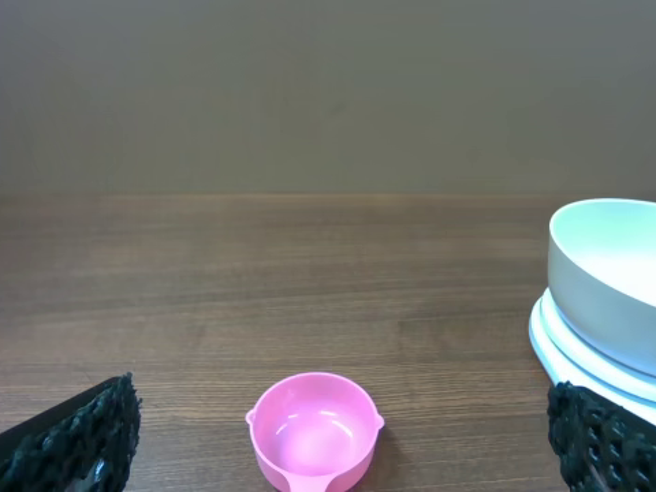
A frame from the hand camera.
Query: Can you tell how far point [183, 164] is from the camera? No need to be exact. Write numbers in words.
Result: sixty centimetres
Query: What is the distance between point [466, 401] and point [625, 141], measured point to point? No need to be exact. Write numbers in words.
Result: fifty centimetres
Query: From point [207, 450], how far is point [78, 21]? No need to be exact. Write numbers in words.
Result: forty-nine centimetres
